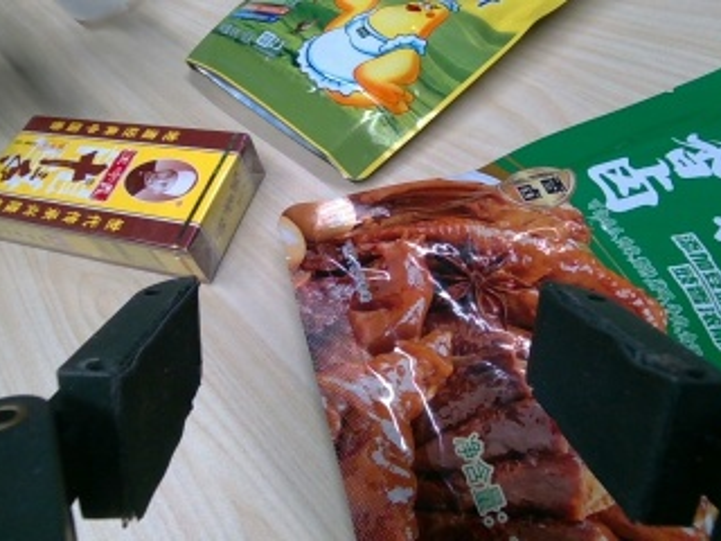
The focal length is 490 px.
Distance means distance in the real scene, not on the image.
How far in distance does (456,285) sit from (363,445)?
5.7 centimetres

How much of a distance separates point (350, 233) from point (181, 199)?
0.213 ft

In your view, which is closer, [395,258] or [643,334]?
[643,334]

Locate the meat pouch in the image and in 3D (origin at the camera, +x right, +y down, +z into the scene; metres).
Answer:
(438,373), at (0.022, 0.030, 0.146)

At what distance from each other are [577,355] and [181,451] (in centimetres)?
12.3

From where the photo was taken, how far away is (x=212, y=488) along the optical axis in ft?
0.480

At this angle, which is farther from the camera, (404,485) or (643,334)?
(404,485)

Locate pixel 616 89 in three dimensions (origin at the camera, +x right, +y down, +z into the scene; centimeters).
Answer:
(10.5, -7.5, 21.2)

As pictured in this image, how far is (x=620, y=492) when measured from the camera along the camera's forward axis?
7.7 centimetres

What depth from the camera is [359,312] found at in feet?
0.534

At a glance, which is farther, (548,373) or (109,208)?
(109,208)

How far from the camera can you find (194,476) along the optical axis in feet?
0.488

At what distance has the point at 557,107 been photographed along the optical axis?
0.211m

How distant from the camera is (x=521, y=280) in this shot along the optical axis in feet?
0.519

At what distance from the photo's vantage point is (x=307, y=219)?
0.187 m

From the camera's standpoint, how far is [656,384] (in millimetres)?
70

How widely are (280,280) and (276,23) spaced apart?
137mm

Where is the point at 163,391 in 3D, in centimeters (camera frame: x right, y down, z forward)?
(-3.2, 1.9, 7.6)
